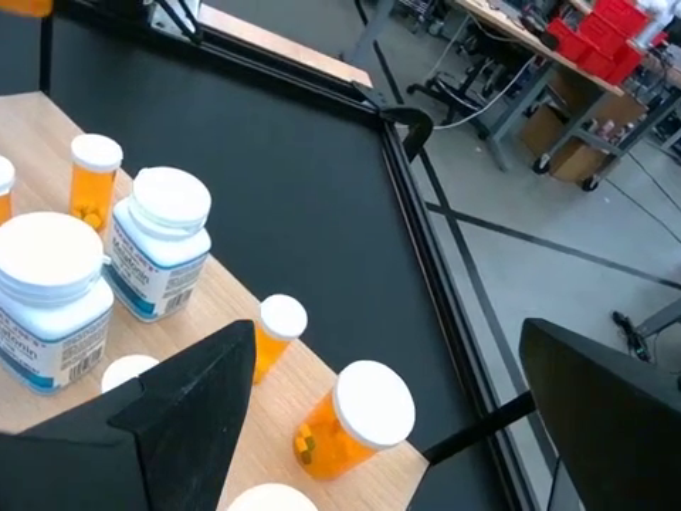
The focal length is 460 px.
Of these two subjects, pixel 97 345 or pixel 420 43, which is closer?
pixel 97 345

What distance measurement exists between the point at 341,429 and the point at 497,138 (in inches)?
133.72

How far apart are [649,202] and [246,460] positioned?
5.060 meters

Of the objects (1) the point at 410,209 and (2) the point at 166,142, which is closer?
(2) the point at 166,142

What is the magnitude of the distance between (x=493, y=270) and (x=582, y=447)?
7.569 ft

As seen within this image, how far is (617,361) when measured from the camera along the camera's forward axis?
3.15 inches

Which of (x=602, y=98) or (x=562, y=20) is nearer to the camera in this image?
(x=562, y=20)

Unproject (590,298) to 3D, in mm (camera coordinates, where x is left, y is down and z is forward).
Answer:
(-1404, 243, 2549)

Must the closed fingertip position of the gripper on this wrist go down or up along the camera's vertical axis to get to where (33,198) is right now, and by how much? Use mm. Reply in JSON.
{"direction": "up", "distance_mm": 56}

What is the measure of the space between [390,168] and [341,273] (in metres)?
0.231

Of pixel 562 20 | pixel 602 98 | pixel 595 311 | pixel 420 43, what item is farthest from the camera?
pixel 420 43

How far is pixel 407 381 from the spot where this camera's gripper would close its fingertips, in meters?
0.307

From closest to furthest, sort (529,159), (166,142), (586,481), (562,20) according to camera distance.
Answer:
(586,481) < (166,142) < (562,20) < (529,159)

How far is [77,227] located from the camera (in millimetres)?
198

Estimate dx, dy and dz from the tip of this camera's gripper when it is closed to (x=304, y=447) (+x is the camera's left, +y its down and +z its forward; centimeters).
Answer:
(3.2, 9.1, 15.2)

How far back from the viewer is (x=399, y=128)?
728mm

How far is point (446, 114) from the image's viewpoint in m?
3.340

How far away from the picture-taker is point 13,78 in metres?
0.417

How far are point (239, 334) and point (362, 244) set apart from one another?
40.0 centimetres

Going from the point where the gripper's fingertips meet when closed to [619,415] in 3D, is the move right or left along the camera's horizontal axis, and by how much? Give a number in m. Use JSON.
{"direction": "right", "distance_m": 0.034}

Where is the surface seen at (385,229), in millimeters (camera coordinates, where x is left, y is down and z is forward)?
(-52, -30, 532)

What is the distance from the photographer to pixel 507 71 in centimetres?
323.5

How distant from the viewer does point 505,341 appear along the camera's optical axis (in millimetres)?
1950

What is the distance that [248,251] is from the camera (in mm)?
413

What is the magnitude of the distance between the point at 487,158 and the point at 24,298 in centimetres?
327.7

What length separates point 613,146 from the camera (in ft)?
11.203

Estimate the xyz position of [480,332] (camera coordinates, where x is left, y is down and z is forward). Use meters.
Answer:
(-0.583, 0.322, 1.906)
